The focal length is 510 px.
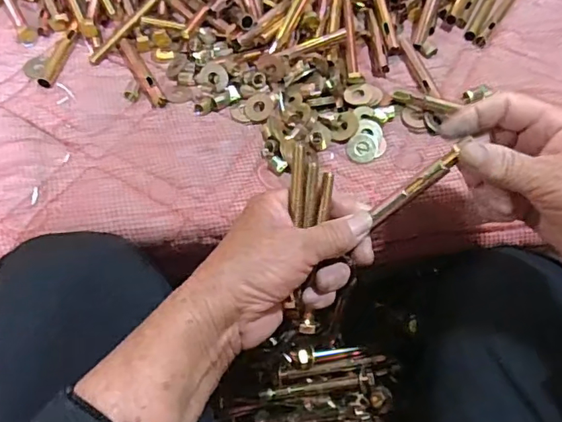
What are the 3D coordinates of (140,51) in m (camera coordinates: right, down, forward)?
(-0.129, -0.146, 0.470)

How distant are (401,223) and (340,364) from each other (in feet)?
0.562

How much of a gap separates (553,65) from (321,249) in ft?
1.075

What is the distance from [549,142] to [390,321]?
0.919ft

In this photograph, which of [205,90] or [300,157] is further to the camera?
[205,90]

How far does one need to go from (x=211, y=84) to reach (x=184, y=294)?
0.224 meters

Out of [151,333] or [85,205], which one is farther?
[85,205]

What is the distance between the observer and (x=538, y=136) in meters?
0.309

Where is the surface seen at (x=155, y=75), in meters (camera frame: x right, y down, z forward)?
(-0.112, -0.121, 0.458)

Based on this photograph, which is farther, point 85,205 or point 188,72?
point 188,72

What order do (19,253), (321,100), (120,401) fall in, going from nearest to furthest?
(120,401) < (19,253) < (321,100)

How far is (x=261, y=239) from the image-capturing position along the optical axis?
298mm

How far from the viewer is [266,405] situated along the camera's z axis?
52.2cm

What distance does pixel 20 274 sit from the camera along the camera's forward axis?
313 millimetres

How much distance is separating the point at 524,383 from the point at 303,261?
0.188 meters

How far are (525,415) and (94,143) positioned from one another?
14.78 inches

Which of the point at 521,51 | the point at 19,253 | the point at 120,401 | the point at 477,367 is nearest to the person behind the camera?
the point at 120,401

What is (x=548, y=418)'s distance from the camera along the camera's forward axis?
34.2cm

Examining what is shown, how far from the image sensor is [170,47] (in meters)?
0.477

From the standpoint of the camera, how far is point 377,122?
16.66 inches

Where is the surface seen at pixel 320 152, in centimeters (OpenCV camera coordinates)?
(3.2, -4.8, 41.8)

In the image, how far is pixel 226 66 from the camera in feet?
1.446

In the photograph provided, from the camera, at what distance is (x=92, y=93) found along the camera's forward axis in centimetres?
43.7
